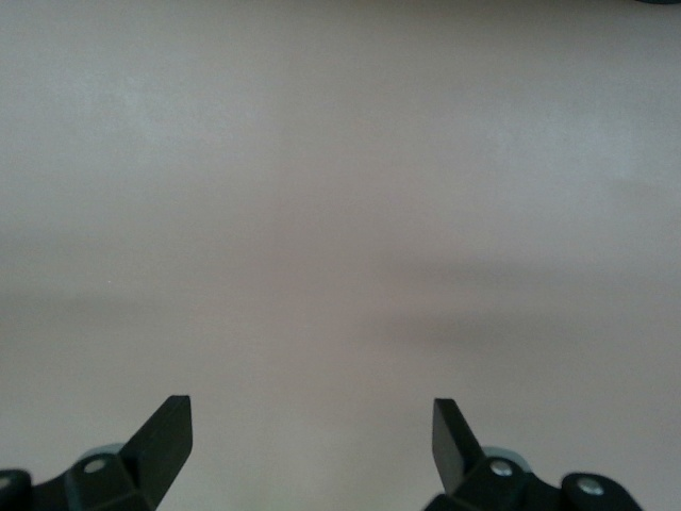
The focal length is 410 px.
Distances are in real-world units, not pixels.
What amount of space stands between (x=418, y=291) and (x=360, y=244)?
109mm

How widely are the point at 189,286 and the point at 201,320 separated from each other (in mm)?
52

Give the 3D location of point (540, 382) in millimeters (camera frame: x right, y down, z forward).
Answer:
(301, 192, 625)

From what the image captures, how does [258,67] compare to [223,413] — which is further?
[223,413]

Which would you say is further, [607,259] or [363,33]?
[607,259]

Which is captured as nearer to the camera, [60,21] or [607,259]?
[60,21]

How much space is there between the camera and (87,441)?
616 millimetres

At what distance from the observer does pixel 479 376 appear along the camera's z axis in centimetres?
62.0

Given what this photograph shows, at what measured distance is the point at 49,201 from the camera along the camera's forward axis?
544mm

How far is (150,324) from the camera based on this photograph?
0.584 m

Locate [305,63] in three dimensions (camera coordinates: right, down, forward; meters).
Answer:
(-0.048, -0.247, 0.523)

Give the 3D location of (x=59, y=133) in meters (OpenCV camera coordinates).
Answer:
(-0.368, -0.160, 0.528)

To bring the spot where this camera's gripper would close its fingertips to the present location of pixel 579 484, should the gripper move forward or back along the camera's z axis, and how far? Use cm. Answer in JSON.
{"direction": "back", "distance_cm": 6.8}

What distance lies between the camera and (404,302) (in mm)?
592

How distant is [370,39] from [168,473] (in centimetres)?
52.9

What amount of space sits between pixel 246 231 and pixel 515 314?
405 mm

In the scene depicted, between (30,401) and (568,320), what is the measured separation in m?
0.804

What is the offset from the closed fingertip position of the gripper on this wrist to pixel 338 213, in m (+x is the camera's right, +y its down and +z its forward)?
(0.005, -0.119, 0.399)

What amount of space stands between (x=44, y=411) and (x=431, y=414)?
0.579m

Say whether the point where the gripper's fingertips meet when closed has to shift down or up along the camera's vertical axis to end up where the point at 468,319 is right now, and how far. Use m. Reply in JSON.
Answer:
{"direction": "down", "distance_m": 0.032}

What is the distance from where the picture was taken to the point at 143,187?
54.6 cm

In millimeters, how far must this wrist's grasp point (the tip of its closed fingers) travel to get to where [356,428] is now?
509

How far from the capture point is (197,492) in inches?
25.29

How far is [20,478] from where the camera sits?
0.362 ft

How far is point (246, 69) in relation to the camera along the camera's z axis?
0.522 meters
